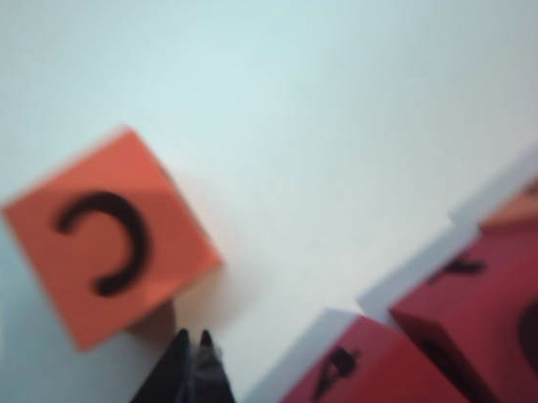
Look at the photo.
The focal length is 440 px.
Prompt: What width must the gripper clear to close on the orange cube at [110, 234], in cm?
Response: 4.8

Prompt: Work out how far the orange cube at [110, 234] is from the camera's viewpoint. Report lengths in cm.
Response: 13.2

